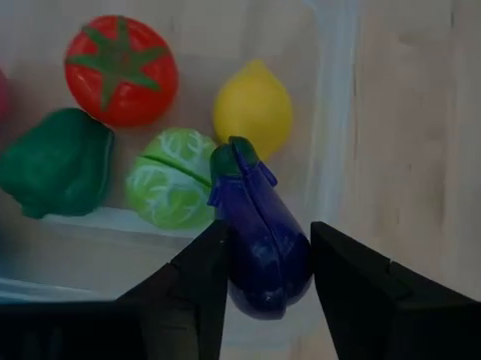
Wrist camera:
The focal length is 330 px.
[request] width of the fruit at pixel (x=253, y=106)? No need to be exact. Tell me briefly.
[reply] 42 mm, roughly.
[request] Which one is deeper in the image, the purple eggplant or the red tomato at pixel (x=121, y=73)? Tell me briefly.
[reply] The red tomato, by depth.
